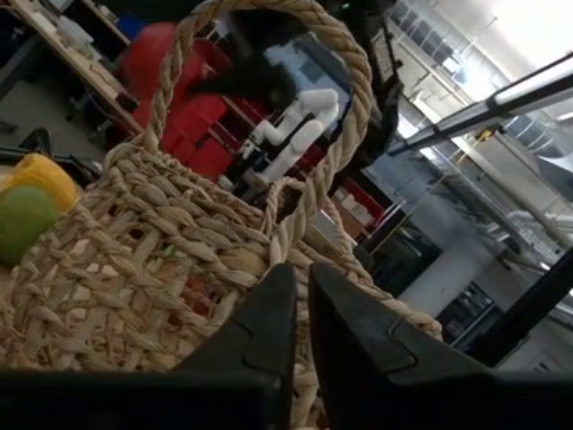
The estimated depth of the point at (432, 293) from the camera is 4.2 m.
Along the camera's viewing axis, the point at (97, 31) is 3.4 m out.
The point at (518, 229) is at a depth of 3.7 m.
distance from the point at (518, 229) to the point at (117, 13) is roughly 3.8 m
